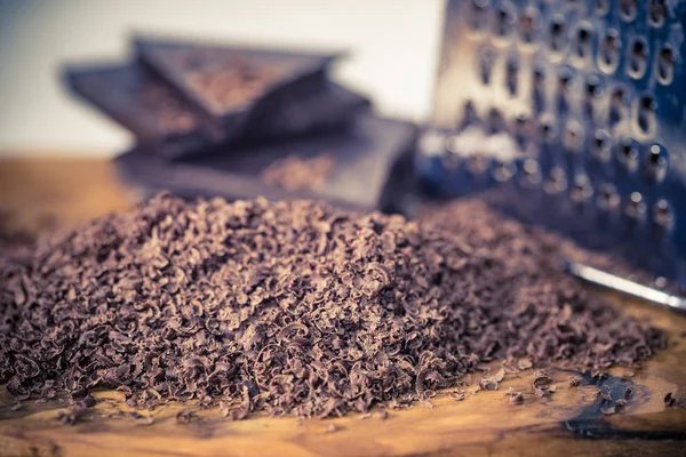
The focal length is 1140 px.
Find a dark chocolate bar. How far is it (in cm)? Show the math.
Location: (250, 168)
Opposite edges: (125, 177), (411, 159)
Size in the image = √((411 − 125)² + (177 − 159)²) = 287 px
Real size ≈ 7.0 cm
Distance from the camera = focal length × real size / size in the image = 1140 × 7.0 / 287 = 27.8 cm
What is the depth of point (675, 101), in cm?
22.8
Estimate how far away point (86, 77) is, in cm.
30.1
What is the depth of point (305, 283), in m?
0.215
